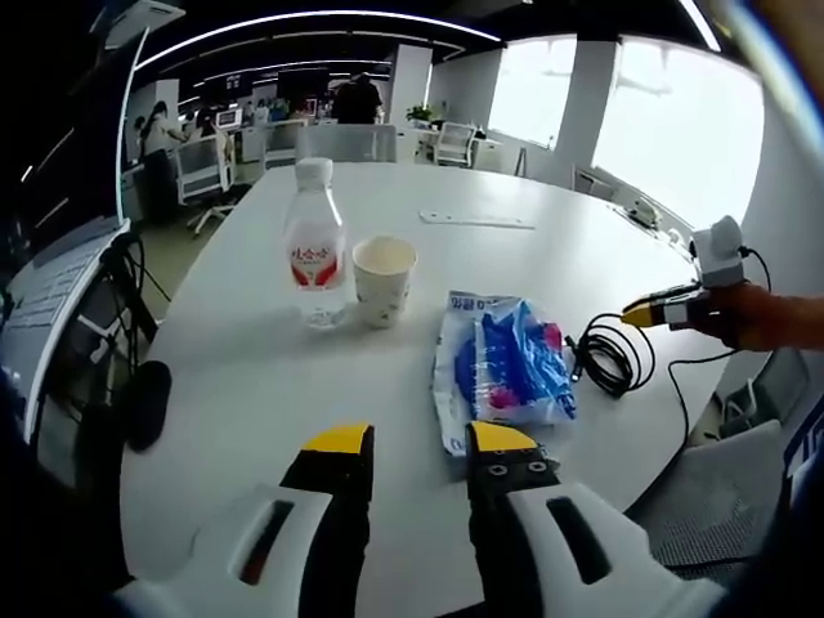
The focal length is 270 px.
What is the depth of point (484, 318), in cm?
30.3
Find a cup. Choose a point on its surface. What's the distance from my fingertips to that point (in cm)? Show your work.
Where the fingertips would meet: at (414, 412), depth ≈ 12.4 cm
Cup: at (384, 260), depth ≈ 30.0 cm
Forward = object depth - fingertip depth = 30.0 - 12.4 = 17.6 cm
Right of the fingertips ≈ -3.7 cm
Down from the fingertips ≈ -10.2 cm
Straight-line distance = √(forward² + right² + down²) = √(17.6² + (-3.7)² + (-10.2)²) = 20.7 cm
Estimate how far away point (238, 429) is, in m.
0.182
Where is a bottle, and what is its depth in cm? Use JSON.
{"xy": [316, 238], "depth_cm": 21.4}
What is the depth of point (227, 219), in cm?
47.5
